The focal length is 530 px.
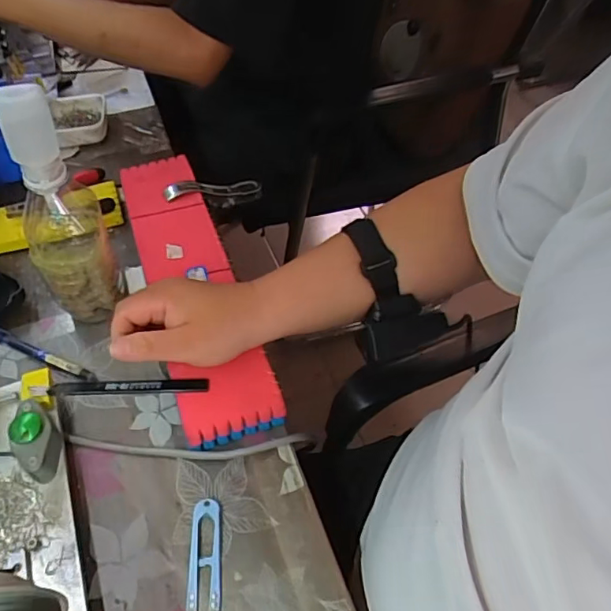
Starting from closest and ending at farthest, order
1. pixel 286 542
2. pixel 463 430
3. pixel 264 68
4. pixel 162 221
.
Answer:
pixel 463 430 → pixel 286 542 → pixel 162 221 → pixel 264 68

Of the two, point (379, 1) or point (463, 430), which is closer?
point (463, 430)

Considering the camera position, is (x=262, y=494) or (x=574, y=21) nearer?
(x=262, y=494)

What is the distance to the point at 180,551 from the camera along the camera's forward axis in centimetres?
37.7

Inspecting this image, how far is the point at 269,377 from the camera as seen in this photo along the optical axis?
1.427 feet

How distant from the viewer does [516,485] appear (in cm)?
29.3

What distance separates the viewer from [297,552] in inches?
14.94

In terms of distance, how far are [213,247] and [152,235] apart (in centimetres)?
6.8

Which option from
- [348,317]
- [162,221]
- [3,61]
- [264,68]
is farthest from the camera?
[264,68]

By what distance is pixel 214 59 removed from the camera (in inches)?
22.91

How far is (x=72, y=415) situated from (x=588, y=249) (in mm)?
392

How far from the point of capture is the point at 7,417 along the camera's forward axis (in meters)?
0.42

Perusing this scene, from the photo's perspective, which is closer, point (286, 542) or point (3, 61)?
point (286, 542)

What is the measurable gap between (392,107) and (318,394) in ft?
2.25

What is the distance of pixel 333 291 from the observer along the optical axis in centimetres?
42.6

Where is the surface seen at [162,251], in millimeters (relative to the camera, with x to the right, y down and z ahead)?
(-144, -54, 520)

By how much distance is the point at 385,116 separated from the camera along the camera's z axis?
818 mm

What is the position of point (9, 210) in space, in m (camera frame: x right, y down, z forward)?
(-0.321, -0.104, 0.549)

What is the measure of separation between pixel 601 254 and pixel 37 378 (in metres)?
0.40

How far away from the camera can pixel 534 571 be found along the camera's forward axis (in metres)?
0.27

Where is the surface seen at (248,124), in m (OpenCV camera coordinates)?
(-0.101, -0.318, 0.914)

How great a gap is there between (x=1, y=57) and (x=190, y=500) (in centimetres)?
62.5

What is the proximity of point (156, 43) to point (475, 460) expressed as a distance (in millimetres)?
512
